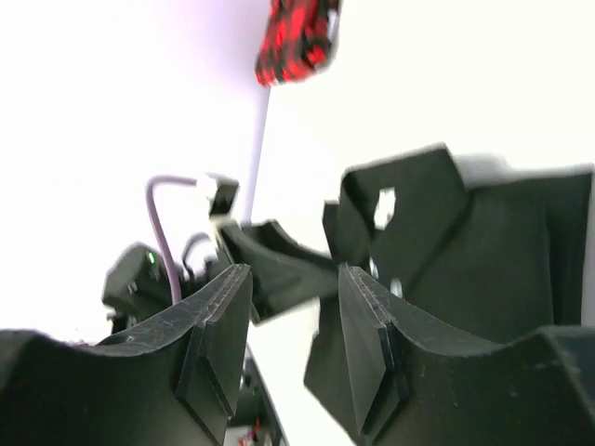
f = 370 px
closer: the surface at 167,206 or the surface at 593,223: the surface at 593,223
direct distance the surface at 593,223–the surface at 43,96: 816 mm
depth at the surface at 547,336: 33 mm
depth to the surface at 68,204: 723 mm
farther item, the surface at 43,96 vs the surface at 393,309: the surface at 43,96
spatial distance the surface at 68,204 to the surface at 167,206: 189 mm
